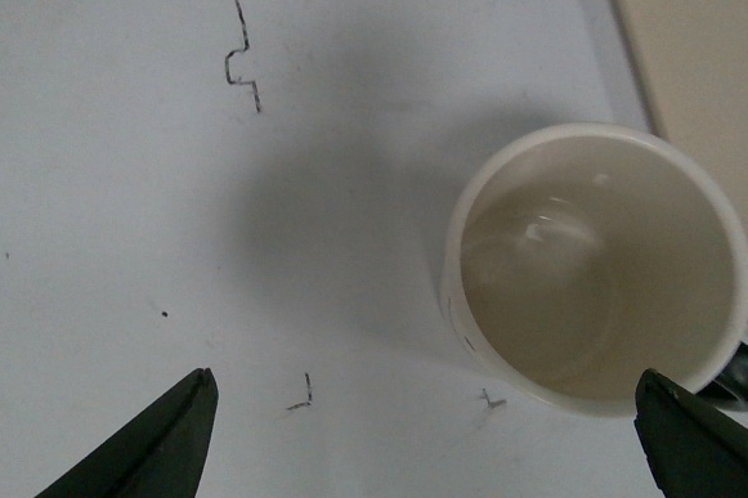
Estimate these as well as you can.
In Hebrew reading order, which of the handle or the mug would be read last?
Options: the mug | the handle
the mug
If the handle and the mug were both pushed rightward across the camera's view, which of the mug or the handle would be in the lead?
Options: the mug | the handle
the handle
